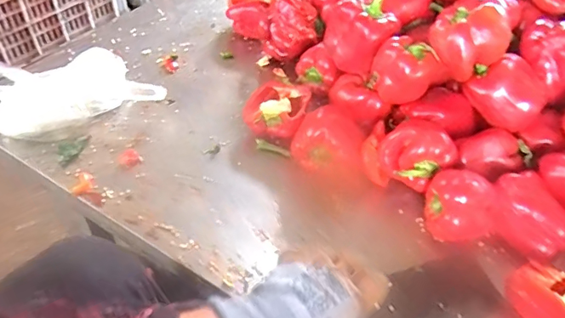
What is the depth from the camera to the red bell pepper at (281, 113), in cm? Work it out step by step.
Edge pixels: (242, 109), (305, 109)
True size across the line of sight: about 9.1 cm
Size in the image = 305 - 242 = 63 px
Focal length: about 490 px
Depth = focal length * true size / size in the image = 490 * 9.1 / 63 = 70.8 cm
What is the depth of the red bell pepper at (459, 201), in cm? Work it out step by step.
Edge pixels: (458, 169), (458, 241)
True size across the line of sight: about 8.5 cm
Size in the image = 241 - 169 = 72 px
Depth = focal length * true size / size in the image = 490 * 8.5 / 72 = 57.8 cm
